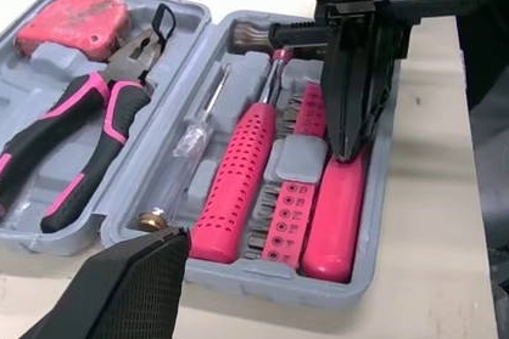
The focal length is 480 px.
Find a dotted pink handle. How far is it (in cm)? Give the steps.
Position in the image: (216, 235)
Edges: (216, 177), (257, 189)
Span in pixels = sqrt((257 - 216)**2 + (189 - 177)**2) = 43 px
True span ~ 2.0 cm
Depth = focal length * true span / span in pixels = 480 * 2.0 / 43 = 22.3 cm
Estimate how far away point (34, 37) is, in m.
0.296
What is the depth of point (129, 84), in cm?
27.0
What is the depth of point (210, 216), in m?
0.217
